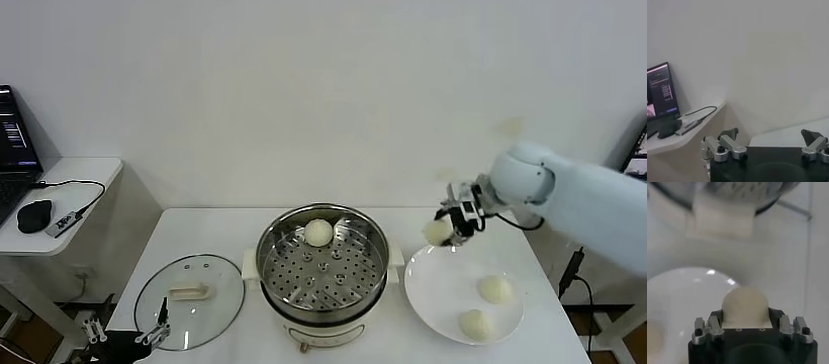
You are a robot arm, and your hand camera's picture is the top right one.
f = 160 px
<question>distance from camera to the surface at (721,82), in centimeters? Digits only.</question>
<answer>75.6</answer>
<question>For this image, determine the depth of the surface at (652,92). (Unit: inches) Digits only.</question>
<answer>32.3</answer>
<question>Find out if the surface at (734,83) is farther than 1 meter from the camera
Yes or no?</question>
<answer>no</answer>
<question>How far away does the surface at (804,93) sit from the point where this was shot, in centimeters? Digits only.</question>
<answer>66.0</answer>
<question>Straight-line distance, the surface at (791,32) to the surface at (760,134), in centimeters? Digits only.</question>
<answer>46.3</answer>
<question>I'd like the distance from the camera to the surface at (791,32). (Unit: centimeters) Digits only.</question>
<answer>62.3</answer>
